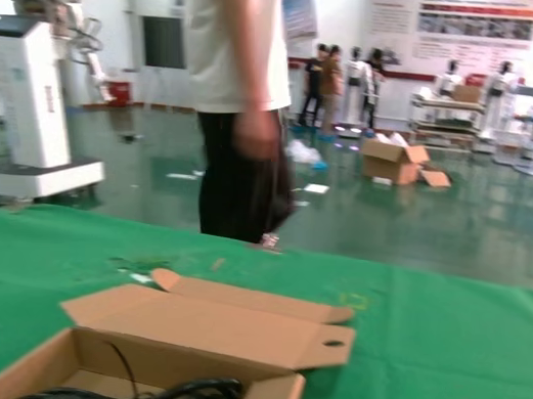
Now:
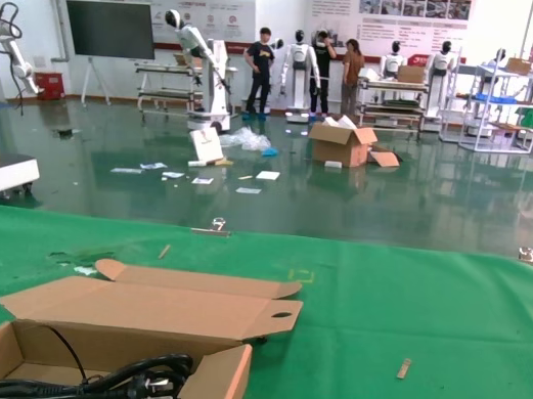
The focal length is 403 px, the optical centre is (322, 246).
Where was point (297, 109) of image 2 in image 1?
[349, 125]
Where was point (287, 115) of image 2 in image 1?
[339, 129]
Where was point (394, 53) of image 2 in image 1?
[450, 72]
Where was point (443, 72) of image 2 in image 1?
[500, 92]
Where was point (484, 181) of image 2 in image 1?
out of view
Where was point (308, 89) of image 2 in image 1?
[361, 105]
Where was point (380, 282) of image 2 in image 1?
[435, 314]
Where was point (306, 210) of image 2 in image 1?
[352, 225]
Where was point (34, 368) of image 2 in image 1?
[89, 376]
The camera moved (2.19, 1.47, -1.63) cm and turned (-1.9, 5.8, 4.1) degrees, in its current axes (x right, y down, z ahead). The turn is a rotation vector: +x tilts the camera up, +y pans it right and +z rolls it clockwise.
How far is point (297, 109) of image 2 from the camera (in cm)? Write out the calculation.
Match in image 1: (349, 125)
Lens distortion: small
With the camera's turn undone = (349, 125) rotated by (1.9, -5.8, -4.1) degrees = (299, 110)
Shift in x = 299 - 297 = 2 px, too small to triangulate
Depth ≈ 572.4 cm
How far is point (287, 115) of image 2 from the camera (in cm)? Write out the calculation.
Match in image 1: (339, 129)
Lens distortion: small
With the camera's turn undone = (339, 129) rotated by (1.9, -5.8, -4.1) degrees = (289, 115)
Shift in x = 289 - 287 = 2 px, too small to triangulate
Depth ≈ 575.1 cm
